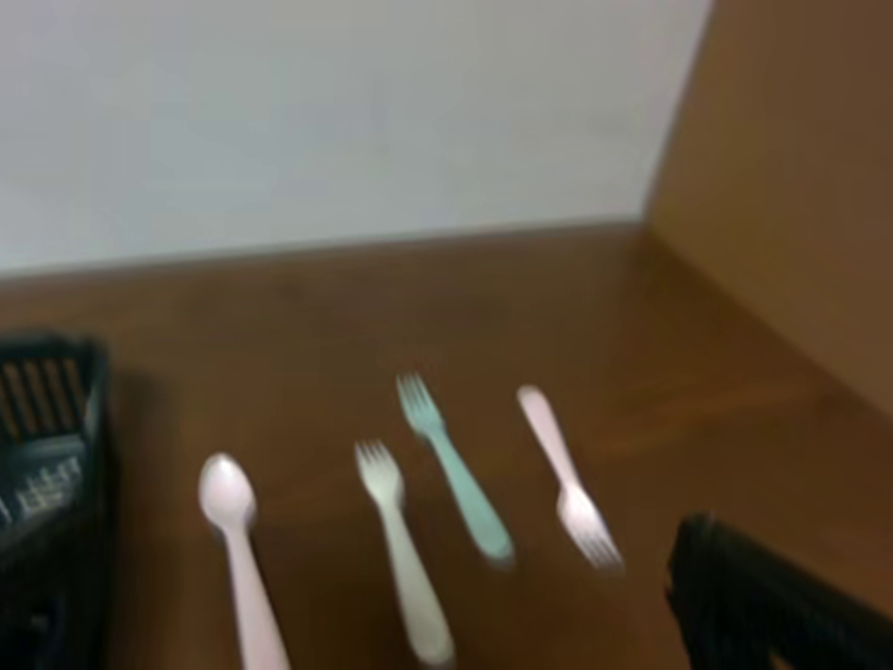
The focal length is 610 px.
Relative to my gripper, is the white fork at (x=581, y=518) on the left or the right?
Right
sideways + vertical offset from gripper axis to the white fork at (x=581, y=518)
0.130m to the right / 0.208m down
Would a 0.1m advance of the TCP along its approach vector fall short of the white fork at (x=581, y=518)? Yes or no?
Yes
